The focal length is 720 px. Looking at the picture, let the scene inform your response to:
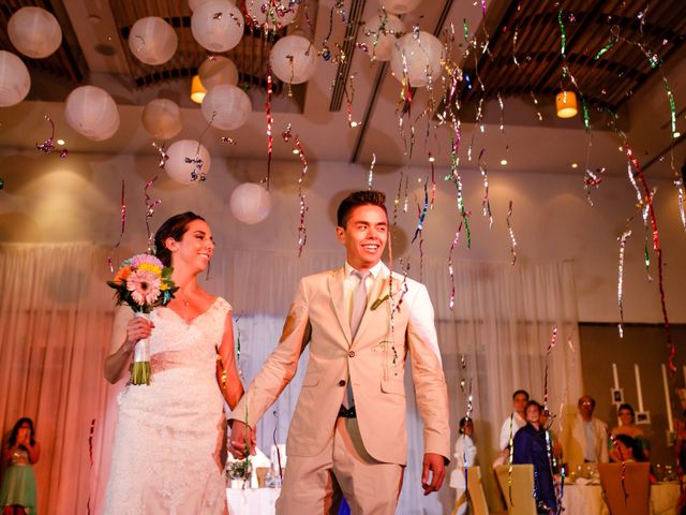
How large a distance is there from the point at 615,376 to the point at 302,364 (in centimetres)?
446

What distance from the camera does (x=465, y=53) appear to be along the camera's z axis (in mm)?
6293

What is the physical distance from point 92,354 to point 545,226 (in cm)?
629

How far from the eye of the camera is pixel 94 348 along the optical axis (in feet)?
28.7

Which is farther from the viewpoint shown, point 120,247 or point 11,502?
point 120,247

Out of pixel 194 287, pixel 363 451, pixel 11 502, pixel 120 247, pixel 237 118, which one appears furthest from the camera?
pixel 120 247

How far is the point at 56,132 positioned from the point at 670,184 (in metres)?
8.58

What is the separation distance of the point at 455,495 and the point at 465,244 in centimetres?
335

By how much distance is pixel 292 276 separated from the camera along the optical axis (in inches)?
368

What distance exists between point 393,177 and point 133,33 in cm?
506

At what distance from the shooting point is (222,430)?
318cm

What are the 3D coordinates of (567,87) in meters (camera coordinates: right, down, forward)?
(2.63, -1.99, 8.41)

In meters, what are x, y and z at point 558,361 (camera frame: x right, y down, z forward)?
(2.88, 1.38, 9.55)

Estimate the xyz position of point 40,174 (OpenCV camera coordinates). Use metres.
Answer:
(-3.96, -1.09, 9.38)

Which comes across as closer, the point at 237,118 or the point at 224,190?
the point at 237,118

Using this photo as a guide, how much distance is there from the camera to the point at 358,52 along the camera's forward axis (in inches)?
276

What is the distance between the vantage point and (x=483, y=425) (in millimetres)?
9188

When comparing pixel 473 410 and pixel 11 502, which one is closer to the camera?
pixel 11 502

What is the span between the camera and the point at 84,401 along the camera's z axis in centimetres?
855

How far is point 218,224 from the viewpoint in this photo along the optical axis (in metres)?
9.46

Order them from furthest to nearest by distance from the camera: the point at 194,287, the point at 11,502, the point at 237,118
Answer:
the point at 11,502, the point at 237,118, the point at 194,287

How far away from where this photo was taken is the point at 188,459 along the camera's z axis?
120 inches

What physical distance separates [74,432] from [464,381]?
15.8 feet
